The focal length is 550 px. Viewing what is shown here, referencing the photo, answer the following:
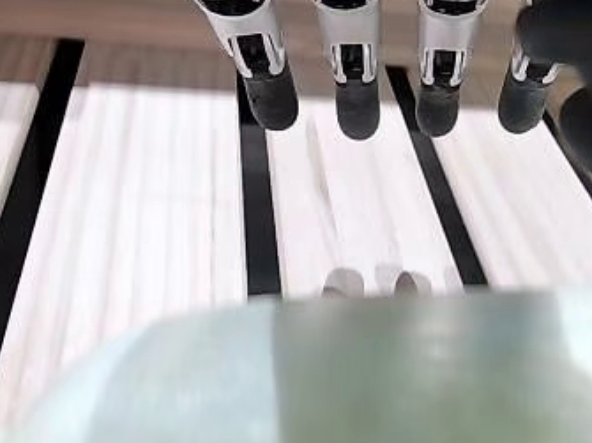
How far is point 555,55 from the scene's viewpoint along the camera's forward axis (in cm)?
6.3

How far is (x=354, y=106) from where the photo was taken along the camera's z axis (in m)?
0.163

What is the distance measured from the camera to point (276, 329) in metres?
0.164

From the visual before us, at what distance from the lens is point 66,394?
15.7 cm

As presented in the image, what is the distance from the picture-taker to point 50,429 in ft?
0.485

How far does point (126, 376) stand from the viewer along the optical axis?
162 mm

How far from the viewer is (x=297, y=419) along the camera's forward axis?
0.479 feet
